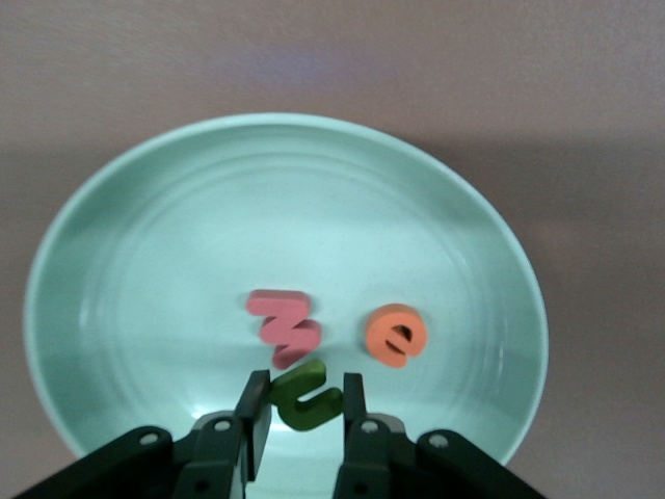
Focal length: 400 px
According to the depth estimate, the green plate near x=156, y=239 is six inches from the camera.
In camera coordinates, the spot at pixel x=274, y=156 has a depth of six inches.
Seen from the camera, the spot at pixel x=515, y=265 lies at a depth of six inches.
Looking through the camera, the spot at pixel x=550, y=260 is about six inches away.
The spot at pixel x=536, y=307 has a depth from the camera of six inches.
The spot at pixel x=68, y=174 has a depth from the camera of six inches.
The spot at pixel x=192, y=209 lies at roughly six inches from the camera.
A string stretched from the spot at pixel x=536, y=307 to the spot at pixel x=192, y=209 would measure five inches.
